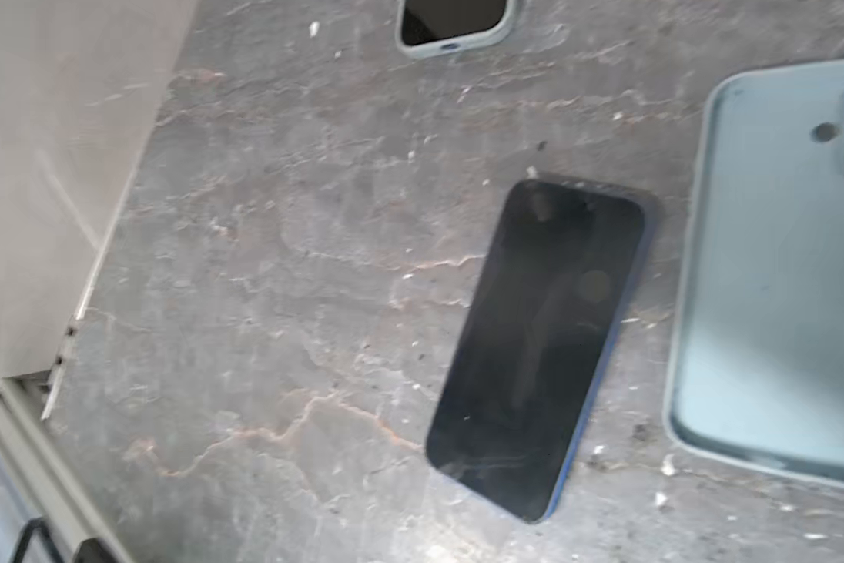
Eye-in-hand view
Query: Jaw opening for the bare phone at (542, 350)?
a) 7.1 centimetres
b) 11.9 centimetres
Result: a
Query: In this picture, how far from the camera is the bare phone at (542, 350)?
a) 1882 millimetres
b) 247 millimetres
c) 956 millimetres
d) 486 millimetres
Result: b
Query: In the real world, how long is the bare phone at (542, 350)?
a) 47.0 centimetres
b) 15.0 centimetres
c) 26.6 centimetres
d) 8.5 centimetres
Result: b
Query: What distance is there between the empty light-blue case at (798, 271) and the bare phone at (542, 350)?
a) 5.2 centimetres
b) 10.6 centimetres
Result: b
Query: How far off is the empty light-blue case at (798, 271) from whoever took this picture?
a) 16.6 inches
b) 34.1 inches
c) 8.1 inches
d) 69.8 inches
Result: c
